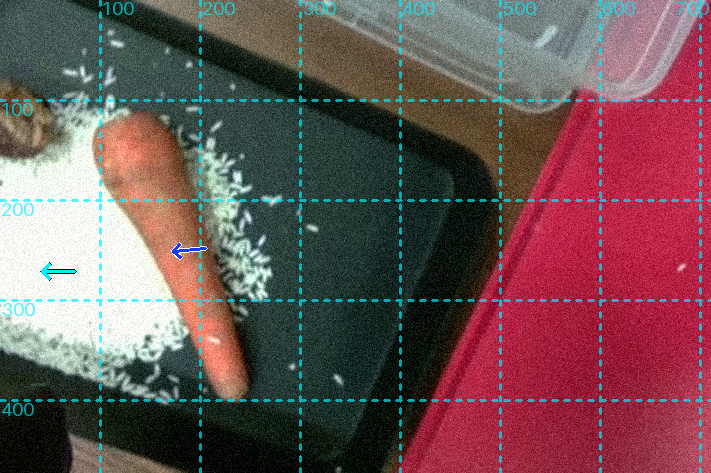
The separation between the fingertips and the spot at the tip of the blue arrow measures 24.8 centimetres.
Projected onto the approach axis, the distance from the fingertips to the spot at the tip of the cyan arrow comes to 20.9 centimetres.
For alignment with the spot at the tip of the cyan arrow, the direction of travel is left.
